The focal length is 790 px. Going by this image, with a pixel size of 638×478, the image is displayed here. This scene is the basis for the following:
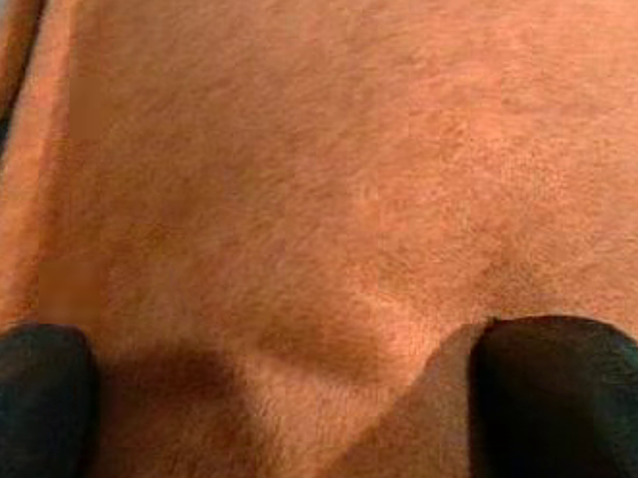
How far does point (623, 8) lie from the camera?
0.415 feet

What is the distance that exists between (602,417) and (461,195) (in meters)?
0.040

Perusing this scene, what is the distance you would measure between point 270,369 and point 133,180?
1.29 inches

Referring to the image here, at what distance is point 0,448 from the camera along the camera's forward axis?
0.066 metres

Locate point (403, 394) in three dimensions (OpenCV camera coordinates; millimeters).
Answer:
(10, 19, 97)

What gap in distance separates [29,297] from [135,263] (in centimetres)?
1.6

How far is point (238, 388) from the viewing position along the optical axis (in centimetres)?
9.3

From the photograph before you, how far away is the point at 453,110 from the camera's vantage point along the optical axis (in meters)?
0.110

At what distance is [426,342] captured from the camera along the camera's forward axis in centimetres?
10.0

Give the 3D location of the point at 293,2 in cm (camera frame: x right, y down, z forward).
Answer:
(-0.4, -3.3, 11.4)

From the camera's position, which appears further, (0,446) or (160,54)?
(160,54)

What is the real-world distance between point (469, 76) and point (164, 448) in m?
0.065

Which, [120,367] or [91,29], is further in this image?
[91,29]

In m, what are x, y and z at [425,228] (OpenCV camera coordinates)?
(0.013, -0.001, 0.104)

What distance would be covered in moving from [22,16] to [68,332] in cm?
5.4

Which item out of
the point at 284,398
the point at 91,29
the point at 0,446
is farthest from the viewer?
the point at 91,29

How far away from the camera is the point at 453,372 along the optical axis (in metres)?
0.100

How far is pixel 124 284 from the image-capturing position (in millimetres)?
101

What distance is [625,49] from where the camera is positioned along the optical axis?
124mm

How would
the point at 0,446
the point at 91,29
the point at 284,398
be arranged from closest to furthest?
the point at 0,446
the point at 284,398
the point at 91,29

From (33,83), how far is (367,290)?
5.7 cm

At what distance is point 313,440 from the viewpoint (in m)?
0.092
